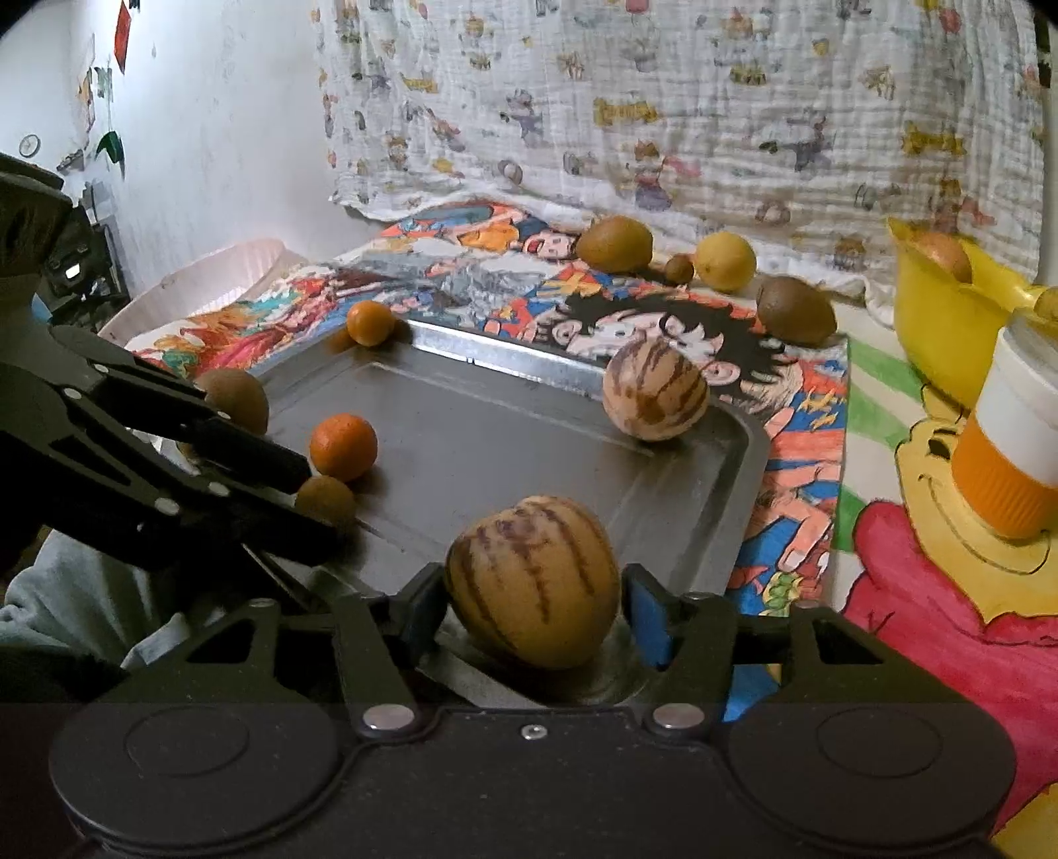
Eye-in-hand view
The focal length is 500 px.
Q1. In which direction, leftward or rightward from the camera, would a sideways sweep of the striped round fruit near column 530, row 577 bring it into contact with the brown kiwi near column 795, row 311?
A1. Rightward

Q2. For someone standing behind the camera and facing the same way, is the striped round fruit near column 530, row 577 to their left or right of the brown kiwi?
A2. Left

Q3. If a second camera were placed far out along the first camera's view direction, facing back at it, which object would it see as closer, the brown kiwi or the striped round fruit near column 530, row 577?
A3. The brown kiwi

Q4. Of left or right, which half of the picture lacks the part of the yellow bowl near column 949, row 323?
A4. Left

Q5. Would the camera flash's light be stronger by the time it reached the brown kiwi than at the striped round fruit near column 530, row 577?
A5. No

